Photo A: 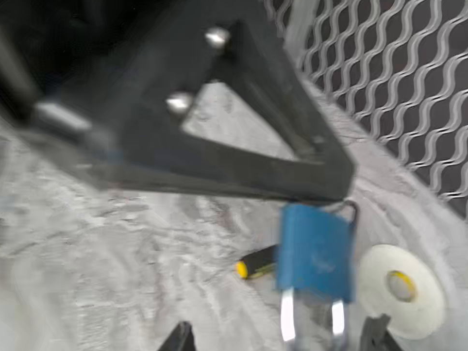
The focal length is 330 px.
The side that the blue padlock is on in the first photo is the right.
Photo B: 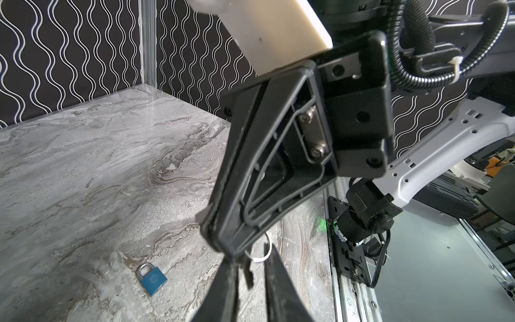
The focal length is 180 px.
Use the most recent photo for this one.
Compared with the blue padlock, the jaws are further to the right in the image.
